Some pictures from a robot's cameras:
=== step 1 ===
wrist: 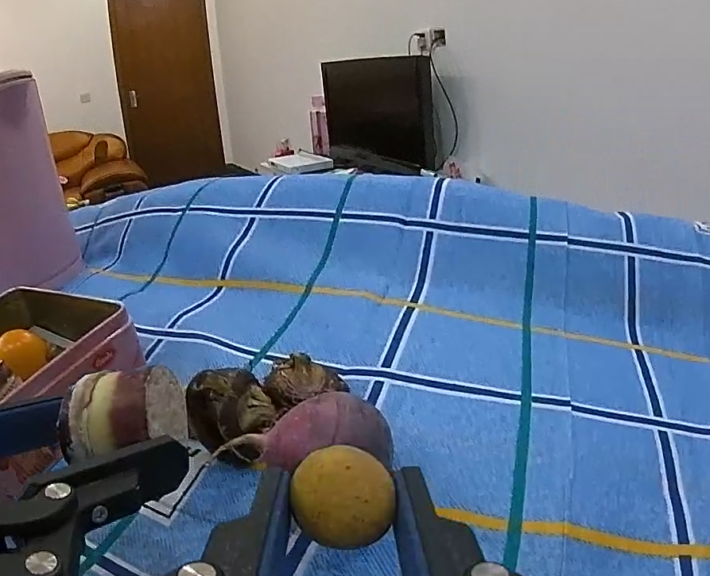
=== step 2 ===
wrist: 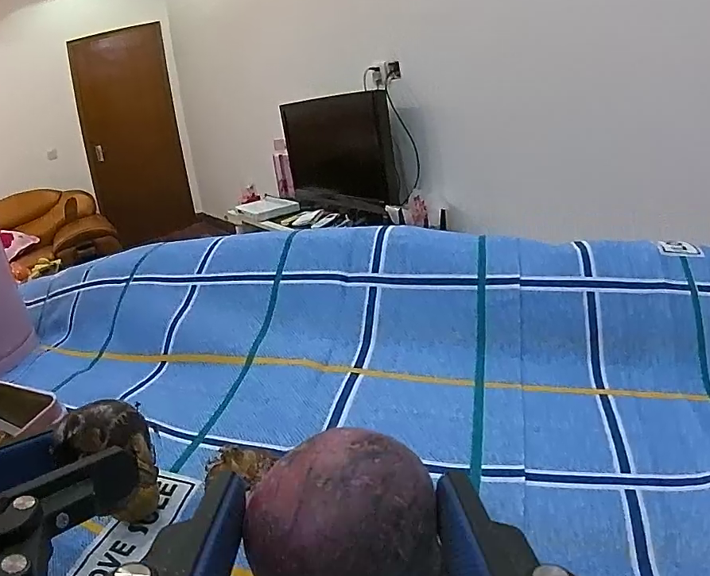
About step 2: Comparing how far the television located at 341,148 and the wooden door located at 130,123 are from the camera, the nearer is the television.
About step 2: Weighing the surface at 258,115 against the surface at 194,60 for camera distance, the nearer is the surface at 258,115.
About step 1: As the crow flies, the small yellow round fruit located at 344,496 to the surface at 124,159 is 392.0 cm.
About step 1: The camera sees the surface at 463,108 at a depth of 171.5 cm.
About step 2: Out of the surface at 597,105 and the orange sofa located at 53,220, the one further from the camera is the orange sofa located at 53,220.
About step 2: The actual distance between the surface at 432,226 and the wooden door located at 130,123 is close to 352.0 cm.
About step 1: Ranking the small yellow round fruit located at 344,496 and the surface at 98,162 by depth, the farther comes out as the surface at 98,162.
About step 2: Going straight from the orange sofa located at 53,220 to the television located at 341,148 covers 258.9 cm.
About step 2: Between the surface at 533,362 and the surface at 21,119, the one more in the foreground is the surface at 533,362.
